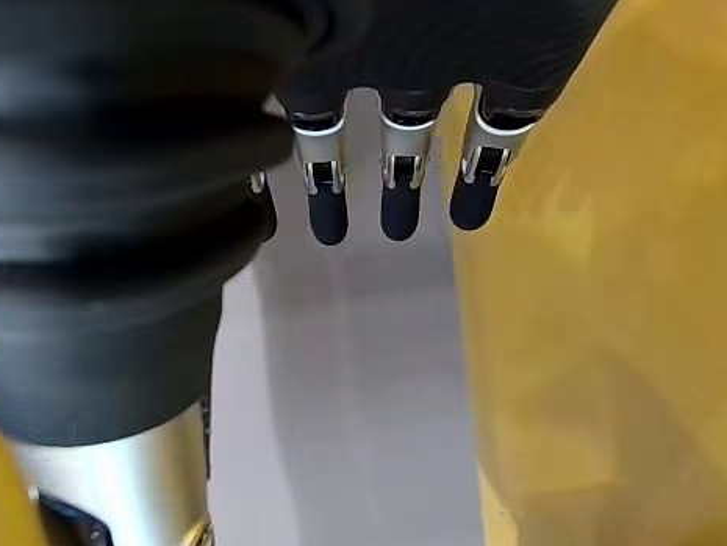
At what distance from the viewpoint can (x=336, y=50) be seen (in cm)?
6.6

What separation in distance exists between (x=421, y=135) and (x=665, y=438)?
0.431 ft

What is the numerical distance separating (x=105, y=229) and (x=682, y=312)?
175mm

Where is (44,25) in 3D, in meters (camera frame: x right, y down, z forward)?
(-0.025, -0.019, 0.042)

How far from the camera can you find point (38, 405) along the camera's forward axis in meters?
0.064

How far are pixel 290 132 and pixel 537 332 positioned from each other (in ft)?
0.568

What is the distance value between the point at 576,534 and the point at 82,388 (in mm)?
194

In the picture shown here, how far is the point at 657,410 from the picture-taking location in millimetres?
167

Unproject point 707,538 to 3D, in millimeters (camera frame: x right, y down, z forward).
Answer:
(111, 86, 151)

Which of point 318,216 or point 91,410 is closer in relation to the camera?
point 91,410

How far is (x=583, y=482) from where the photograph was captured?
0.613ft

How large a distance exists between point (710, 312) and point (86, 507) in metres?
0.178

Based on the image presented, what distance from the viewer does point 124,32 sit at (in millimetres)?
44

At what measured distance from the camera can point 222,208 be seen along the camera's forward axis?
0.062m

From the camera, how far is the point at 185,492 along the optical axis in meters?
0.083

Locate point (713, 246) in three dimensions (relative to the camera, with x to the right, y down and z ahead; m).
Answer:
(0.114, -0.009, 0.158)

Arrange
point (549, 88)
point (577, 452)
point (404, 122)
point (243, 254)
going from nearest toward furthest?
point (243, 254) < point (549, 88) < point (404, 122) < point (577, 452)

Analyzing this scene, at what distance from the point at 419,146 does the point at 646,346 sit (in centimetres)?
10.7

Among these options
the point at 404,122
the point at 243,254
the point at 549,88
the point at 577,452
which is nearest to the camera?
the point at 243,254

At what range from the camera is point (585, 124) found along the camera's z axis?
0.189 metres

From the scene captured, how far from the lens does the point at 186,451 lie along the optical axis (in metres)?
0.080

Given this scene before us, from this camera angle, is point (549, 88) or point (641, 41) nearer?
point (549, 88)
